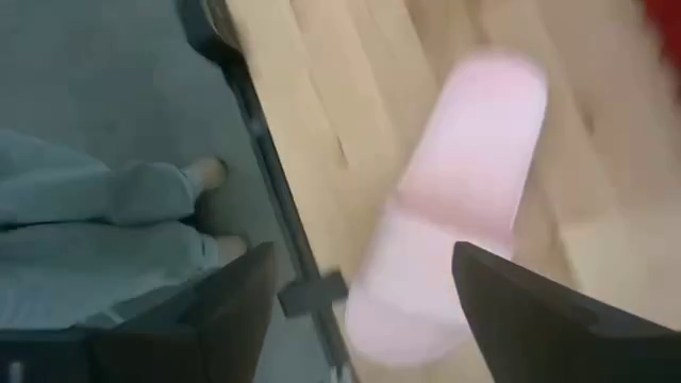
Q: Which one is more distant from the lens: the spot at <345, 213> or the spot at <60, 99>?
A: In terms of distance to the camera, between the spot at <345, 213> and the spot at <60, 99> the larger belongs to the spot at <60, 99>.
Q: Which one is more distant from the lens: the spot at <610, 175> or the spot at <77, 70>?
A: In terms of distance to the camera, between the spot at <610, 175> and the spot at <77, 70> the larger belongs to the spot at <77, 70>.
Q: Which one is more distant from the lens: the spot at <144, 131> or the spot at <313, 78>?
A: In terms of distance to the camera, between the spot at <144, 131> and the spot at <313, 78> the larger belongs to the spot at <144, 131>.
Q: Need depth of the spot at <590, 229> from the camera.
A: Seen from the camera, the spot at <590, 229> lies at a depth of 0.265 m.
